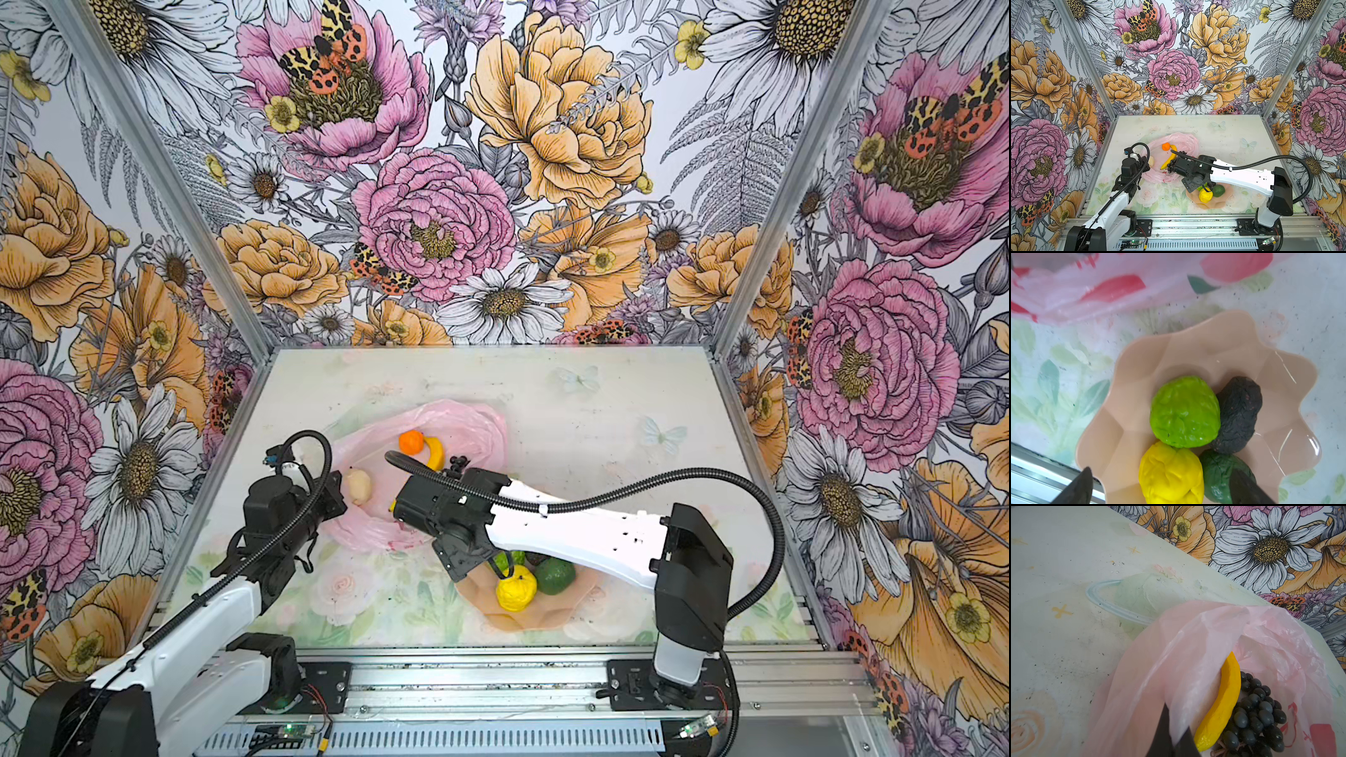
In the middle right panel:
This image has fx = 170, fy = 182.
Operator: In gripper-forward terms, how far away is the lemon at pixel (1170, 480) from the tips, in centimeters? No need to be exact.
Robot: 4 centimeters
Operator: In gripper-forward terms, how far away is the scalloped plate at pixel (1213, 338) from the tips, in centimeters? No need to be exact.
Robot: 10 centimeters
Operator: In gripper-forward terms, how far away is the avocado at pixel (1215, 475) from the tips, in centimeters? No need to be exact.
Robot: 6 centimeters
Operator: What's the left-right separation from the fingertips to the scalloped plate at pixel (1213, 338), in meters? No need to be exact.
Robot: Right 0.05 meters
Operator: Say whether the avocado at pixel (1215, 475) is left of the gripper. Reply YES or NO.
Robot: NO
